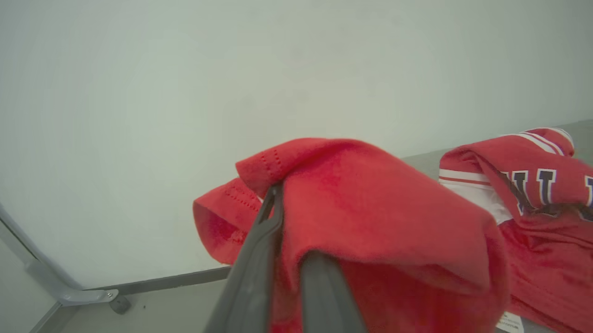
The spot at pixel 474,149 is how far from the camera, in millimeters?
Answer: Looks like 237 mm.
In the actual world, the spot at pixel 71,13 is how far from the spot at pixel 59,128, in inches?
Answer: Roughly 10.0 in in a straight line.
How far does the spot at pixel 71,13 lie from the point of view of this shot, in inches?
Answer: 15.4 in, roughly.
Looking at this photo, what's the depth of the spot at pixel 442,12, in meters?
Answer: About 0.403 m.
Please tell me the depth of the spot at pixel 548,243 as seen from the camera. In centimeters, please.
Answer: I'd say 19.1 cm.
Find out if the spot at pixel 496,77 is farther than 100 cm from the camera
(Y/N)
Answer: N
